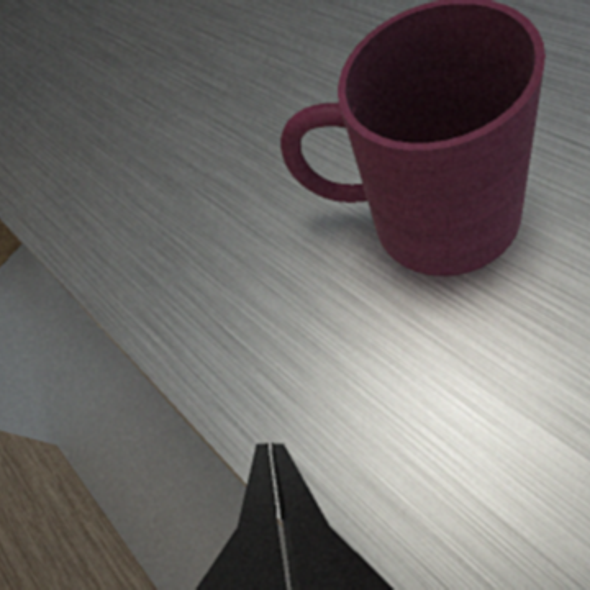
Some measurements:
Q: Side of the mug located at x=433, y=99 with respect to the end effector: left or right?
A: right
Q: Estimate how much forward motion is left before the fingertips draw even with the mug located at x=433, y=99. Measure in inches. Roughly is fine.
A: around 5 in
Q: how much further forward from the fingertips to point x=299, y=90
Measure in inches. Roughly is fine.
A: around 9 in
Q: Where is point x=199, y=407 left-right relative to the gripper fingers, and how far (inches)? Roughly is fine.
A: 1 in to the left
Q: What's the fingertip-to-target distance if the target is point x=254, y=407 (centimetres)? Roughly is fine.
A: around 12 cm
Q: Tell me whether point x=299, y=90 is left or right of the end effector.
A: right
